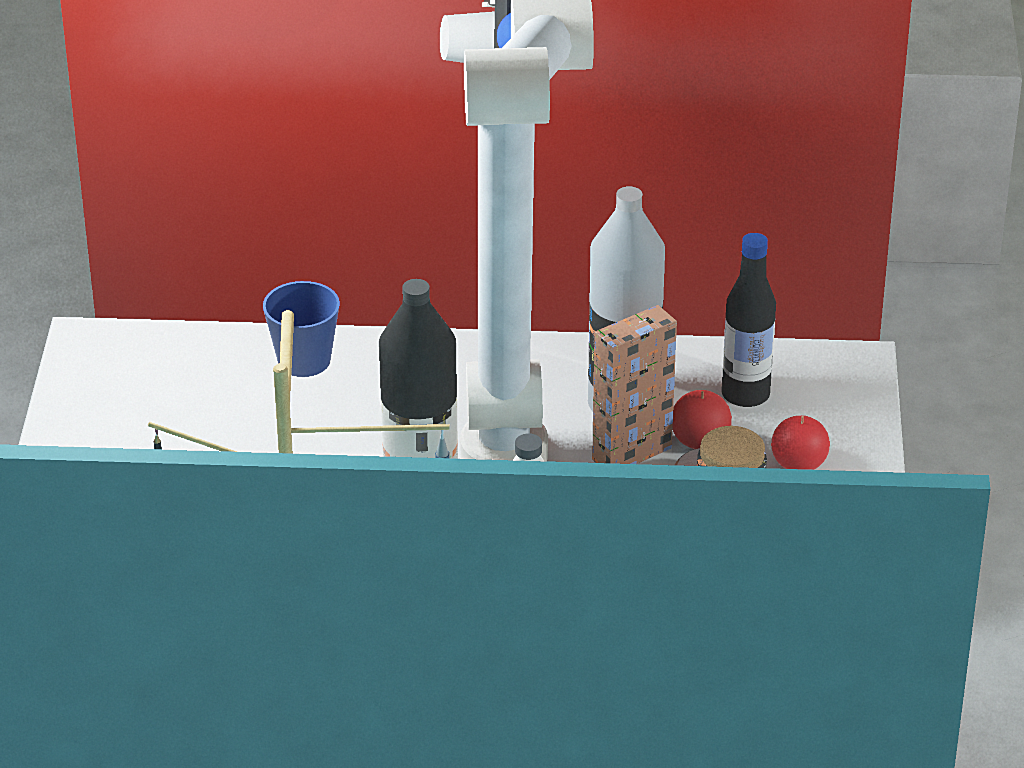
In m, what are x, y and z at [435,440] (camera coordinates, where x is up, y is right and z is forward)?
(-0.065, -0.088, 3.525)

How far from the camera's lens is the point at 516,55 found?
323.3cm

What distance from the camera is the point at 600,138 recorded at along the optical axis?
4036 millimetres

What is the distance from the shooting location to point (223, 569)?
2994mm

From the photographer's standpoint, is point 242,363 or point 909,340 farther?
point 909,340

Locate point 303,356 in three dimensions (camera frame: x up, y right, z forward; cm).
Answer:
(3.1, -23.3, 343.9)

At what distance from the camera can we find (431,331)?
11.311 ft

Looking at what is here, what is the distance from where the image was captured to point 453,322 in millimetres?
4242

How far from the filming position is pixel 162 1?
3.936 metres

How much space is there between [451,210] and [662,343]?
62.6cm

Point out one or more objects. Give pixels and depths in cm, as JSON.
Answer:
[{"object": "bottle", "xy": [418, 377], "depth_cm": 346.0}, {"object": "box", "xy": [634, 388], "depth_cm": 359.6}]

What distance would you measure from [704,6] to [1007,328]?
1.527m

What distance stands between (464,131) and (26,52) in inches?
82.55

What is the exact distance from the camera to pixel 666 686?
10.054ft

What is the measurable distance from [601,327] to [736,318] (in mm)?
165

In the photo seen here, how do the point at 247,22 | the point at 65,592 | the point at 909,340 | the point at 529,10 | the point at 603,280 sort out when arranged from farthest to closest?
the point at 909,340, the point at 247,22, the point at 603,280, the point at 529,10, the point at 65,592

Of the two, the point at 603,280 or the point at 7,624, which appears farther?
the point at 603,280

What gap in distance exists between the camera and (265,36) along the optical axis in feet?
12.997
